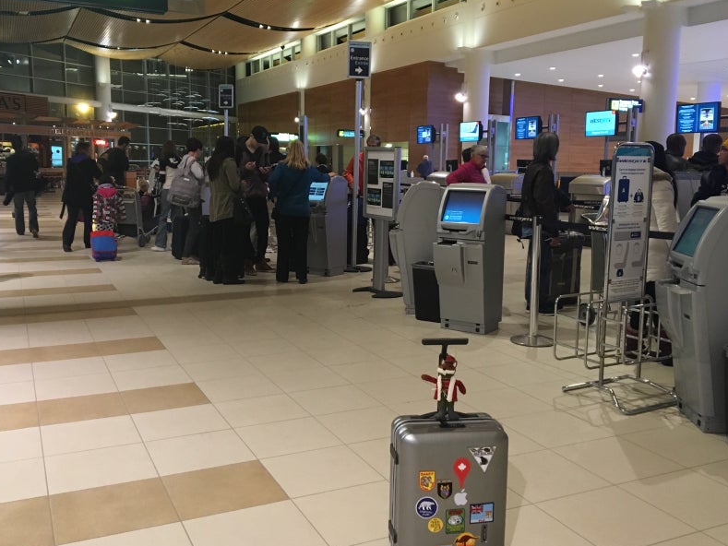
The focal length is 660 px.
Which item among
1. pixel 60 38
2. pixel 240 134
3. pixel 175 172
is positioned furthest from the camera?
pixel 240 134

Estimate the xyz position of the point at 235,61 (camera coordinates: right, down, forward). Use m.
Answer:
(-5.63, -9.30, 29.20)

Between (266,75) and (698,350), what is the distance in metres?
27.8

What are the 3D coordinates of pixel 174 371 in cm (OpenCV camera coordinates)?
(-126, 65, 446)

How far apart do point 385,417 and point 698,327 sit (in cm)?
169

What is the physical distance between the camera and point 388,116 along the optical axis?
1998 cm

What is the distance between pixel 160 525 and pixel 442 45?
1648 centimetres

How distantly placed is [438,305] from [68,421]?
317cm

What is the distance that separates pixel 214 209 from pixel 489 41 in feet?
35.5

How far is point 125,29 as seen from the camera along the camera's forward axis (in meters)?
20.5

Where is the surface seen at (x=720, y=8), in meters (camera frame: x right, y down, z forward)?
(6.26, -4.65, 11.51)

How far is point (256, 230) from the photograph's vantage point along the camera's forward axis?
8506mm

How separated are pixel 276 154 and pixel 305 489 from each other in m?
6.61

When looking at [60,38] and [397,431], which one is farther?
[60,38]

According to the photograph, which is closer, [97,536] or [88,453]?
[97,536]

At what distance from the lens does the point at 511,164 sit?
66.4 feet

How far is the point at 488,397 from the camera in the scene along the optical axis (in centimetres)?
398

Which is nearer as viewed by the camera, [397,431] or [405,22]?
[397,431]

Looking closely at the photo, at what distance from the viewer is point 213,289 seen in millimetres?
7269

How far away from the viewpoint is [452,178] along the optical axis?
688cm

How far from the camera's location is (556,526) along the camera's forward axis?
2536 millimetres

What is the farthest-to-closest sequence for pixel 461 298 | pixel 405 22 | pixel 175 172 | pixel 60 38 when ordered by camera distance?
1. pixel 60 38
2. pixel 405 22
3. pixel 175 172
4. pixel 461 298

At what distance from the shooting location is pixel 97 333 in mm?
5439
